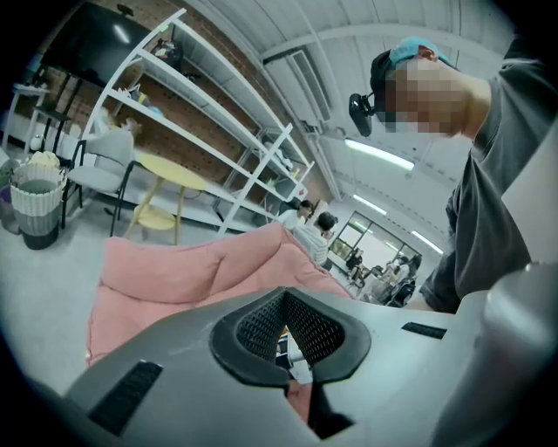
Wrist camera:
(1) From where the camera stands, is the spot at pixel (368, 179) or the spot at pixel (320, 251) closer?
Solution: The spot at pixel (320, 251)
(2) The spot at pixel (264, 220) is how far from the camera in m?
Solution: Approximately 2.97 metres
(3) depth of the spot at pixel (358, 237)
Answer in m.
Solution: Approximately 5.58 metres
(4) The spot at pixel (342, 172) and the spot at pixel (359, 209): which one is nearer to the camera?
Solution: The spot at pixel (342, 172)
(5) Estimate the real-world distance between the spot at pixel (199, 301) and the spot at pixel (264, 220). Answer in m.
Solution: Approximately 2.57 metres
